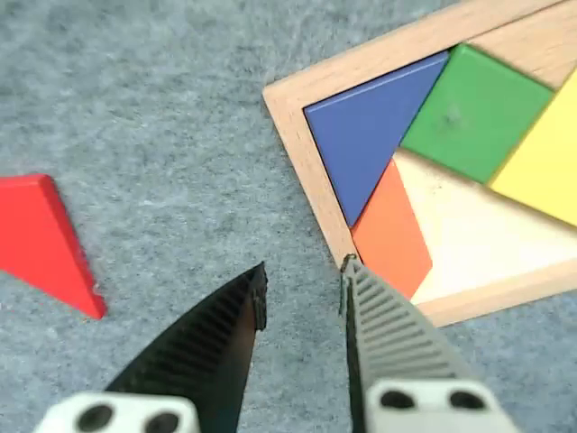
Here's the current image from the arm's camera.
Prompt: the depth at the spot at <515, 395>? Answer in a sentence.
Response: It's 0.207 m away.

Prompt: How far does the spot at <467, 407> lie from the point of view of this shot? Tell me briefly.
Response: Around 0.075 m.

Prompt: In the actual world, the spot at <400, 321> is how far from the spot at <89, 405>? Answer in a sentence.
Response: My estimate is 0.067 m.

Prompt: The spot at <247, 62> and the spot at <268, 224>: how much farther off is the second one? Answer in a sentence.
Response: My estimate is 0.031 m.

Prompt: The spot at <400, 321> closer than 0.04 m to the lens? True or false?
Response: false

Prompt: From where this photo was taken, how far away is the spot at <89, 405>? Tell me briefly.
Response: Close to 0.073 m.

Prompt: Can you tell how far the spot at <7, 34> is from the camera? Tell me briefly.
Response: Approximately 0.132 m.

